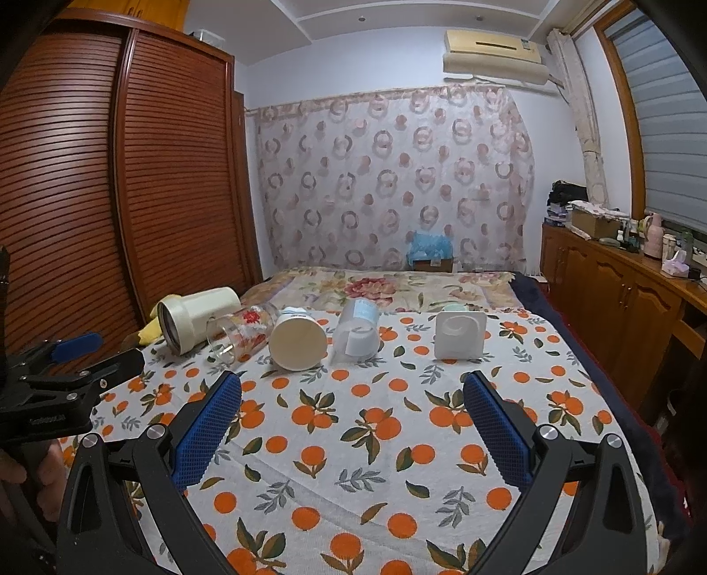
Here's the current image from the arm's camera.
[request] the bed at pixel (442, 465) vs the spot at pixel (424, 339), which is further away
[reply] Farther: the spot at pixel (424, 339)
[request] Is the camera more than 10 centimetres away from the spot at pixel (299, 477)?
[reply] Yes.
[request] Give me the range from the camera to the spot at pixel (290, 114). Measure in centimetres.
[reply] 192.5 centimetres, roughly.
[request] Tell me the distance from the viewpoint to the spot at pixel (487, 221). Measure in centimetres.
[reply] It's roughly 190.9 centimetres from the lens.
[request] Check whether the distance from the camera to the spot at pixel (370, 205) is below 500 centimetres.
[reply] Yes.
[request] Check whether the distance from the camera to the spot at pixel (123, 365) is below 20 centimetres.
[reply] Yes.
